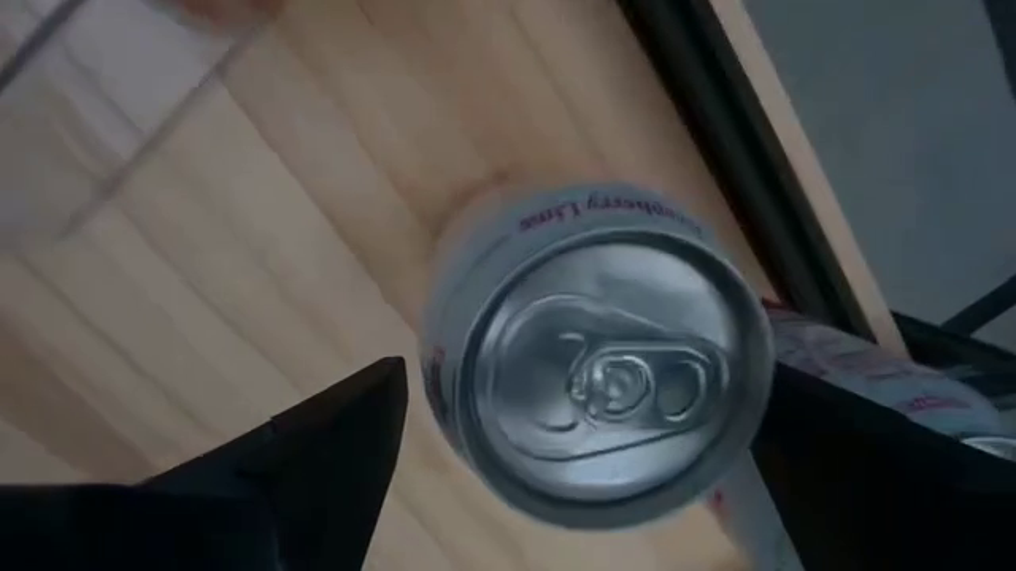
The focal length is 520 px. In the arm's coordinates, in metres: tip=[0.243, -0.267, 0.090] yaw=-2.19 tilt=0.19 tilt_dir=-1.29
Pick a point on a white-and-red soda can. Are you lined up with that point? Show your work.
White-and-red soda can: at (596, 371)
Going straight down, the gripper lands at: (563, 376)
Offset right in the image: about 0.000 m
Offset up in the image: about 0.010 m
Image right, in the arm's axes = (cos(yaw), sin(yaw)) = (cos(-2.19), sin(-2.19)) = (-0.580, -0.814)
Image up, in the arm's axes = (-sin(yaw), cos(yaw)) = (0.814, -0.580)
Move = offset right * image right + offset up * image up = 0.000 * (-0.580, -0.814) + 0.010 * (0.814, -0.580) = (0.008, -0.006) m
Goal = tip + move = (0.243, -0.267) + (0.008, -0.006) = (0.251, -0.273) m
Length of the move = sqrt(0.008^2 + (-0.006)^2) = 0.010 m
Lined up (within 0.02 m)? 0.010 < 0.02, so yes
